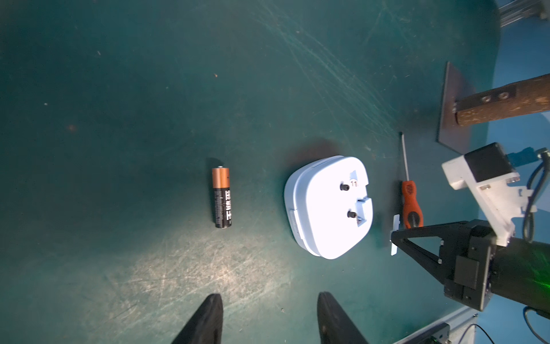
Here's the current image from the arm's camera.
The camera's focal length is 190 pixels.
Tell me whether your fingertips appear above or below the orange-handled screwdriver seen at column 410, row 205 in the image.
below
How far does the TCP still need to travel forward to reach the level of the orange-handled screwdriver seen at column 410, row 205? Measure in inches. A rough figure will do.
7 in
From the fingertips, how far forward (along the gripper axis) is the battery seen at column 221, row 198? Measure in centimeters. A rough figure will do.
8 cm
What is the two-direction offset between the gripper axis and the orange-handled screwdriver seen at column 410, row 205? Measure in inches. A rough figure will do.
right: 8 in; down: 3 in
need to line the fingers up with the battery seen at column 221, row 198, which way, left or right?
left
